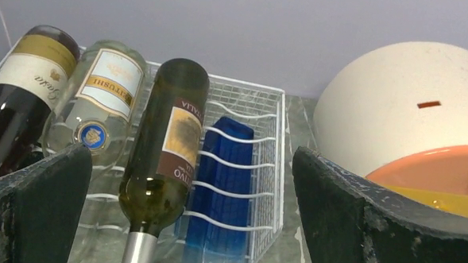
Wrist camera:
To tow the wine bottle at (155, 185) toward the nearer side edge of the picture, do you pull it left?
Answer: yes
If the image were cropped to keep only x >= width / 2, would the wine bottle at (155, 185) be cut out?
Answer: yes
